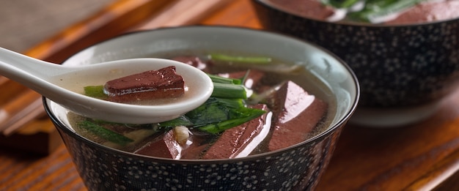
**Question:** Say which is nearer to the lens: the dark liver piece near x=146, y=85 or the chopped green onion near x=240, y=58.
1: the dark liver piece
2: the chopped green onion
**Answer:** 1

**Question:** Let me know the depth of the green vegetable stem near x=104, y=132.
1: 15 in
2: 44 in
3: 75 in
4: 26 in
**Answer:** 1

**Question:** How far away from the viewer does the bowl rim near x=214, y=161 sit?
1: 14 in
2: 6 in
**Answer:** 1

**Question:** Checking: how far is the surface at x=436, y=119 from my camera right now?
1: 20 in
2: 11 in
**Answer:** 1

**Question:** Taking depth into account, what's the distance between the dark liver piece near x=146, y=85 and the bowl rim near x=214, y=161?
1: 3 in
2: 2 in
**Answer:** 2

